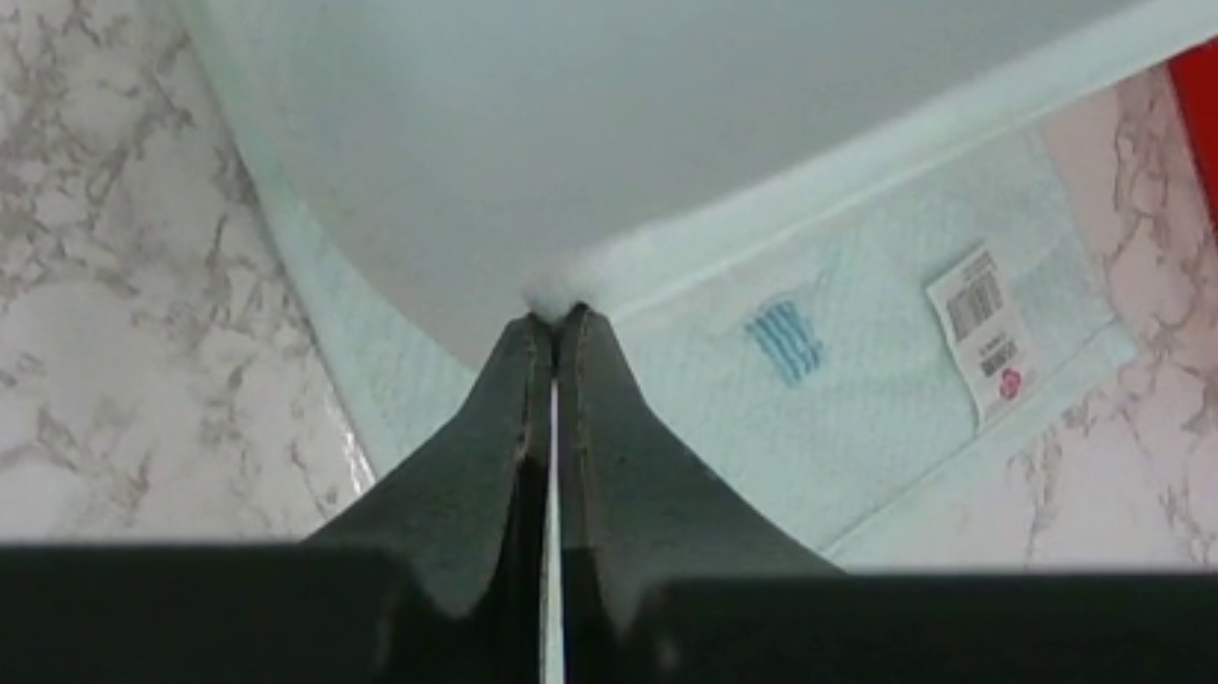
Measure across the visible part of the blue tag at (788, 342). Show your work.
Real size ≈ 2.1 cm
Endpoints: (765, 311), (811, 372)
Size in pixels = √((811 - 765)² + (372 - 311)²) = 76 px
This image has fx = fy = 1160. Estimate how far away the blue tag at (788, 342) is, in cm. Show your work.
Distance = focal length × real size / size in pixels = 1160 × 2.1 / 76 = 32.1 cm
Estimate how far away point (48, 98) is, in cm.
23.1
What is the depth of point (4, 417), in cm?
22.2
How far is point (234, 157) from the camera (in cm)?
24.7
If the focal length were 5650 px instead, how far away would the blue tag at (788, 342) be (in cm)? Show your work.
Distance = focal length × real size / size in pixels = 5650 × 2.1 / 76 = 156.1 cm
